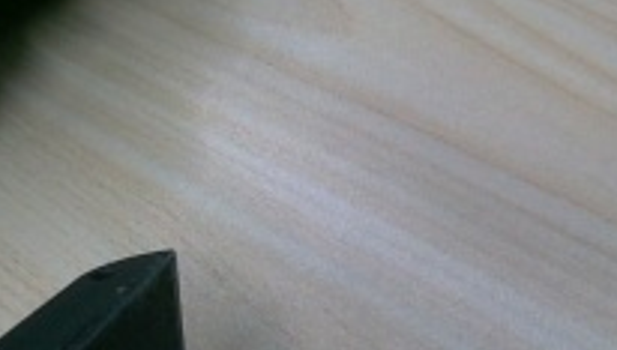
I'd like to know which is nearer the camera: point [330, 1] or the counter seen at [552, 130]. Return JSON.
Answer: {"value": "counter seen at [552, 130]"}
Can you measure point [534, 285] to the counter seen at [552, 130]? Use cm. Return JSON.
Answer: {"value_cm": 3.3}
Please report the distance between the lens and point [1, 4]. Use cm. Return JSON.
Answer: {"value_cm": 15.4}
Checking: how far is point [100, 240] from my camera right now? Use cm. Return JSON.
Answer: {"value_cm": 11.8}
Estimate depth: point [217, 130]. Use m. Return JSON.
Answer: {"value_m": 0.128}
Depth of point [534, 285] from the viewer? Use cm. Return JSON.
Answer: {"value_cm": 10.2}
